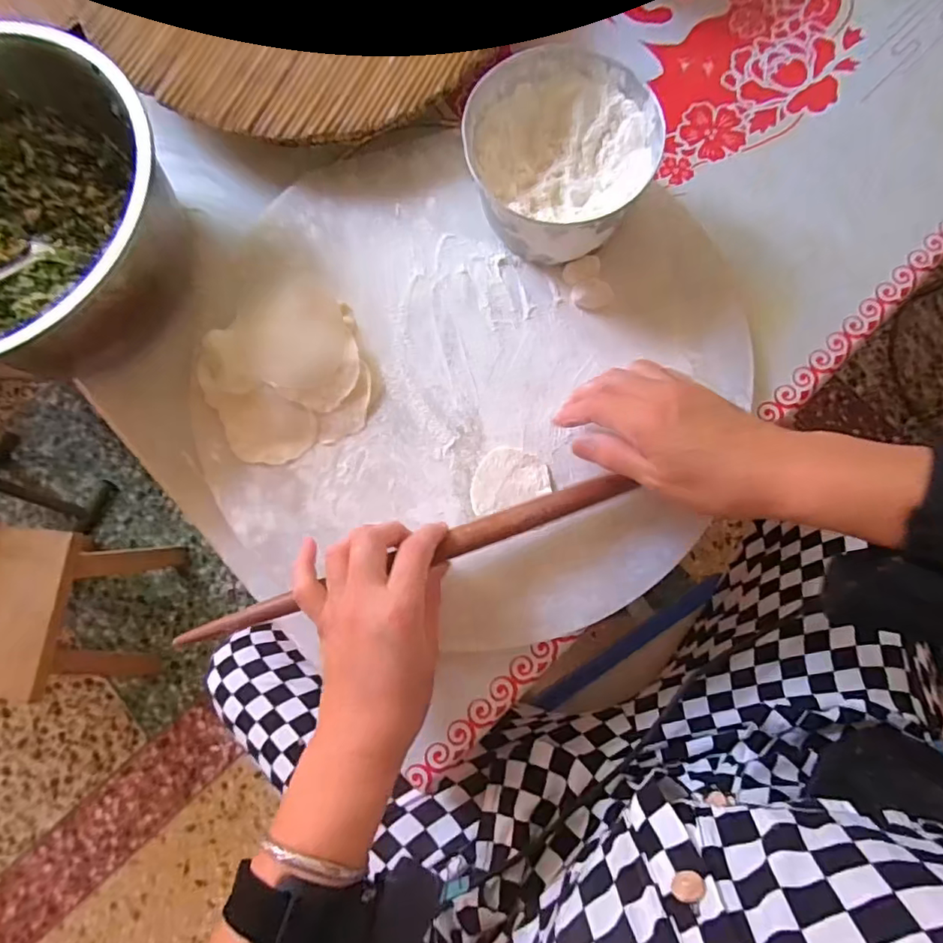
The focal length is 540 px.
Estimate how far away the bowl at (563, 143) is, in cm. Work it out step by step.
Edges: (561, 45), (561, 265)
Physical size ≈ 17.2 cm
Apparent size = 265 - 45 = 220 px
Distance = focal length · physical size / apparent size = 540 · 17.2 / 220 = 42.2 cm
